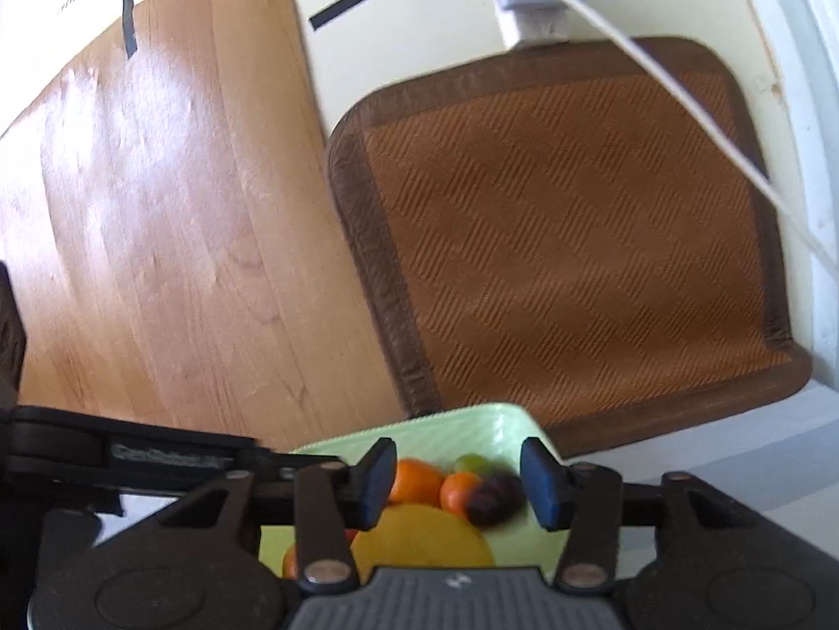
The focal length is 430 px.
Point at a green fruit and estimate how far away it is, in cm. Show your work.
Pixel: (470, 463)
Opposite edges: (455, 461), (494, 467)
Size in the image = sqrt((494 - 455)^2 + (467 - 461)^2) = 39 px
Real size ≈ 2.5 cm
Distance = focal length * real size / size in the image = 430 * 2.5 / 39 = 27.6 cm
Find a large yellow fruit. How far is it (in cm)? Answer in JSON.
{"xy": [412, 534], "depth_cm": 15.3}
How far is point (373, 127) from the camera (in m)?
0.302
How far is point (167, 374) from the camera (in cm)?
41.0
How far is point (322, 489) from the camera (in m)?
0.083
